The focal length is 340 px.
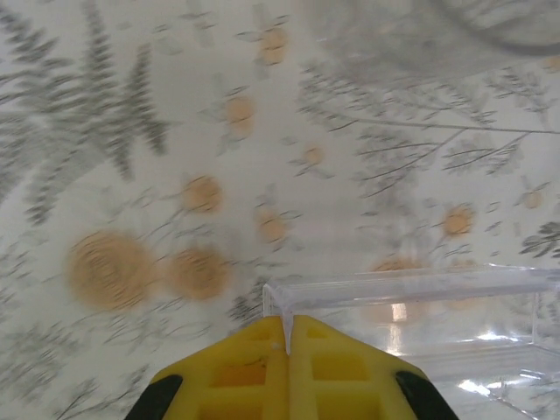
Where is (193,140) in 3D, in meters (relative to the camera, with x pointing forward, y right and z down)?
(0.161, -0.042, -0.033)

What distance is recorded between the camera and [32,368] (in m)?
0.163

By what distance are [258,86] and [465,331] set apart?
0.171 m

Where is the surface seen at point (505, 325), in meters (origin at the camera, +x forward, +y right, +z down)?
(0.195, 0.128, 0.066)

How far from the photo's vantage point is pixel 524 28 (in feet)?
0.590

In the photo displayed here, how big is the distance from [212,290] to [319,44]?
0.132 meters

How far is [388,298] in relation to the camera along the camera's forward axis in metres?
0.170

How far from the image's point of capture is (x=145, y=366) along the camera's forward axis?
172 mm

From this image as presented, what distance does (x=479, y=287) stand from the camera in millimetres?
185

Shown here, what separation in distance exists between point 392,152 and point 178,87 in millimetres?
110

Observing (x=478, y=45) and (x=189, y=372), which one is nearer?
(x=189, y=372)

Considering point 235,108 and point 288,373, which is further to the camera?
point 235,108

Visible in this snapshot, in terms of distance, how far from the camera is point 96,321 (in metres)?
0.165

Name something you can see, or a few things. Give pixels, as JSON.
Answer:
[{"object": "clear box", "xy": [412, 297]}]

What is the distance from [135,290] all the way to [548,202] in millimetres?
233

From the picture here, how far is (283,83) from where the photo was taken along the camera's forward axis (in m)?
0.164

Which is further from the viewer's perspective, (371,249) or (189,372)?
(371,249)

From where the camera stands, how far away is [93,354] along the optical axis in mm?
167
